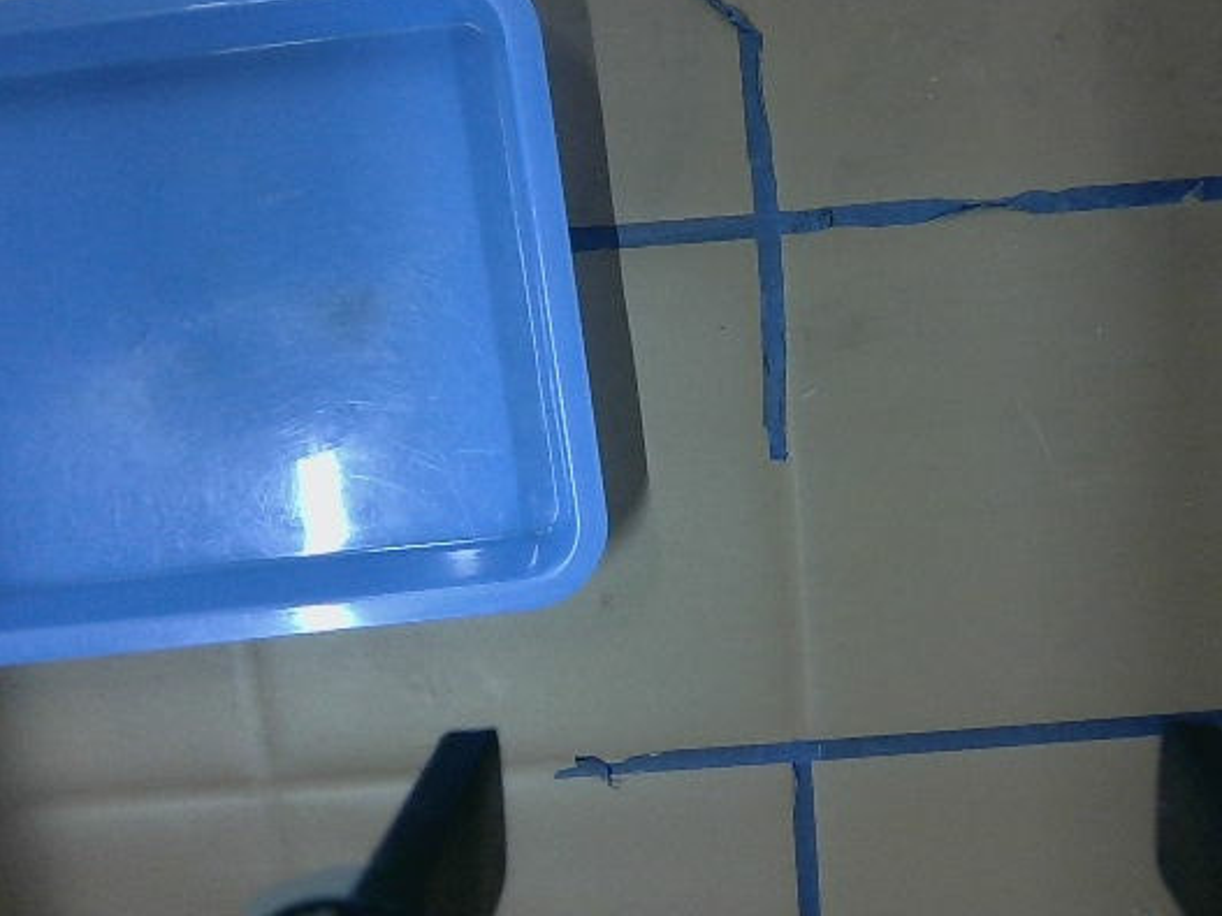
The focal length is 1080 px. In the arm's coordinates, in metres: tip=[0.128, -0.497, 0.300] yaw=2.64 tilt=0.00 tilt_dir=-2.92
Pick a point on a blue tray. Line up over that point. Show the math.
Blue tray: pixel (293, 388)
Where the gripper would land: (772, 416)
Offset right in the picture ≈ -0.206 m
Offset up in the picture ≈ 0.017 m
Picture right, in the arm's axes = (cos(yaw), sin(yaw)) = (cos(2.64), sin(2.64)) = (-0.877, 0.481)
Picture up, in the arm's axes = (-sin(yaw), cos(yaw)) = (-0.481, -0.877)
Move = offset right · picture right + offset up · picture up = -0.206 · (-0.877, 0.481) + 0.017 · (-0.481, -0.877) = (0.172, -0.114) m
Goal = tip + move = (0.128, -0.497) + (0.172, -0.114) = (0.300, -0.611) m
Distance to move = √(0.172² + (-0.114)²) = 0.206 m
Lined up to begin with (within 0.02 m)? 0.206 ≥ 0.02, so no
